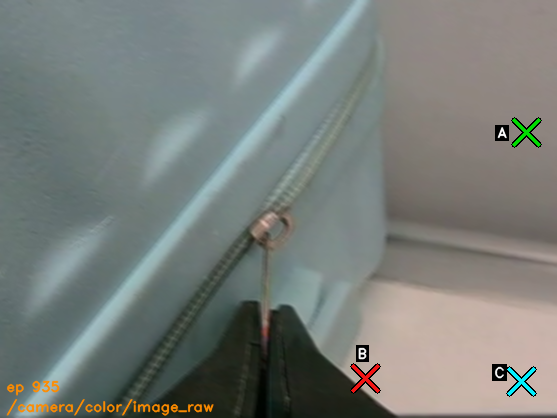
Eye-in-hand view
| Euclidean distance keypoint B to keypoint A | 12.8 centimeters |
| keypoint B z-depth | 24.8 centimeters |
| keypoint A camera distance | 26.1 centimeters |
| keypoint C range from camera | 23.2 centimeters |
